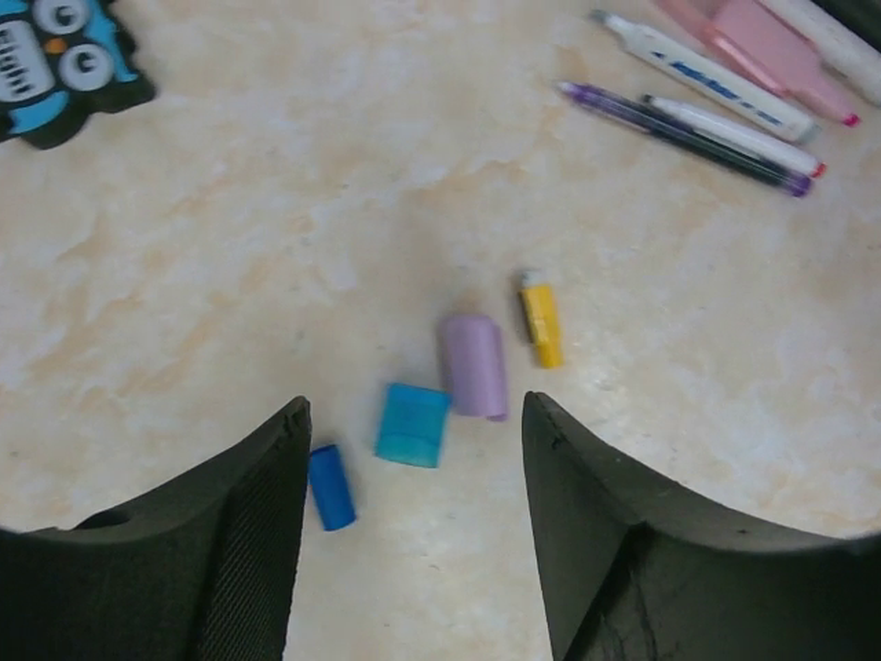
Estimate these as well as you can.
Quick sanity check: is the lilac cap seen at 478,382 closer than 10 centimeters to the end effector tips?
A: Yes
B: No
Answer: A
Forward gap along the gripper's axis between gripper tips and the white pen seen at 649,44?
A: 10.1 centimeters
B: 17.6 centimeters
Answer: B
Relative to my gripper, is the white-bodied pen seen at 745,138 on the left or the right?
A: left
B: right
Answer: B
Check whether the white pen seen at 649,44 lies right of the TCP.
A: Yes
B: No
Answer: A
